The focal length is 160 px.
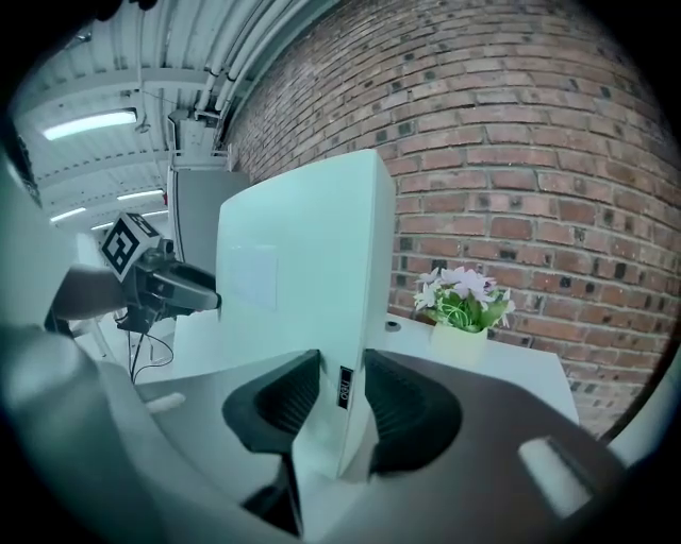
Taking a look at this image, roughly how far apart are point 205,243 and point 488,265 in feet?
4.383

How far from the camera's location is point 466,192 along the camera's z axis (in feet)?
1.040

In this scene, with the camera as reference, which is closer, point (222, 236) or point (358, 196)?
point (358, 196)

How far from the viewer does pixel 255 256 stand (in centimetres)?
13.3

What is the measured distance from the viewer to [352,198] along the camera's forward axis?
0.099 meters

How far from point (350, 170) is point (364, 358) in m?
0.129

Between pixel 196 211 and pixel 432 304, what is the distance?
1.245 meters

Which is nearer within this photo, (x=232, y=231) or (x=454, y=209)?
(x=232, y=231)

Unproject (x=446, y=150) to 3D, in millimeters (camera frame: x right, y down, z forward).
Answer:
(281, -318, 316)

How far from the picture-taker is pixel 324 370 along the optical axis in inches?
4.20

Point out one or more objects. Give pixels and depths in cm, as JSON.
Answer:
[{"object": "small dark tag", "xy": [344, 388], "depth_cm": 10.1}]

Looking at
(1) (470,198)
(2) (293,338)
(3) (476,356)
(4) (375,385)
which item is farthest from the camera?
(1) (470,198)

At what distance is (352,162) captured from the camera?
3.89 inches

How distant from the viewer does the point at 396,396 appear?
0.068 meters

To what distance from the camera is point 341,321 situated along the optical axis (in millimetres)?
103

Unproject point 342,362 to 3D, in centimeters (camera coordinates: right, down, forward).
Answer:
(0.2, 6.4, 10.2)

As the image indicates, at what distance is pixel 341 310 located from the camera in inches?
4.04
